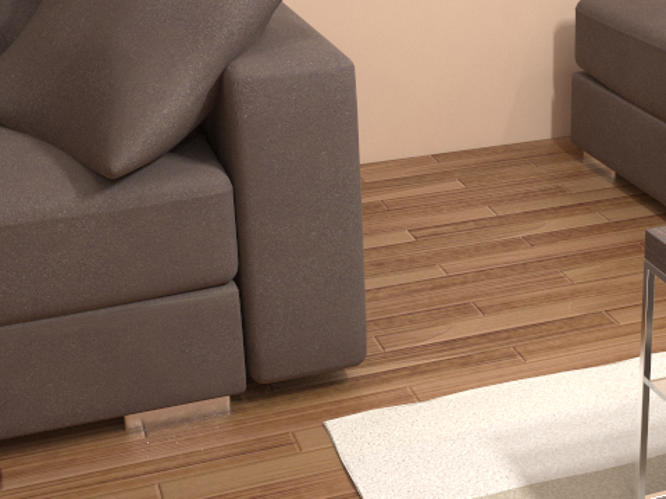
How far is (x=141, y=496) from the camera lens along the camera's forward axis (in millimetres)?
2437

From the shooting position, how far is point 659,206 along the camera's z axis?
12.0 feet

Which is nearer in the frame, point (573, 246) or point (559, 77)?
point (573, 246)

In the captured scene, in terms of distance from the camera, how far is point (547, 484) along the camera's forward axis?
7.75 ft

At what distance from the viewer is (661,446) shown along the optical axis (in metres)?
2.45

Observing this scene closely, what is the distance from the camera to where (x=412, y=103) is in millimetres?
4104

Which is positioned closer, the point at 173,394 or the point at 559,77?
the point at 173,394

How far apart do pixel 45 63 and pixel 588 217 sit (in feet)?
5.56

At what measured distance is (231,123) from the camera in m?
2.46

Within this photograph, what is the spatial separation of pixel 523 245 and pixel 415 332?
1.96 feet

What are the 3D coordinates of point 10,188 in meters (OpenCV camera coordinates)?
(-0.61, -0.12, 2.43)

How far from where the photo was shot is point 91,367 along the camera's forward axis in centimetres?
255

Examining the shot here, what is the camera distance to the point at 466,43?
4.07 m

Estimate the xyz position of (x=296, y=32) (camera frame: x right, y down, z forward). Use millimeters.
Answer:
(-78, -469, 2661)

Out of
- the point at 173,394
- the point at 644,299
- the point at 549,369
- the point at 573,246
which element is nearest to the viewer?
the point at 644,299

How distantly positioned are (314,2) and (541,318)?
141 cm

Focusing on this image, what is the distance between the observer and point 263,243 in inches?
100

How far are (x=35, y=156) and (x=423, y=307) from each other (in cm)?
105

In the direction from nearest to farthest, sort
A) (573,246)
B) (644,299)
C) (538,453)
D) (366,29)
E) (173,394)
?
(644,299), (538,453), (173,394), (573,246), (366,29)

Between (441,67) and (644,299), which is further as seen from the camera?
(441,67)

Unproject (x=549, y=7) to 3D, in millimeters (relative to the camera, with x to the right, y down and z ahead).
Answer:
(735, -821, 4105)

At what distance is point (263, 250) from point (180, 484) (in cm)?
49

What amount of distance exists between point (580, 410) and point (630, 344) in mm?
341
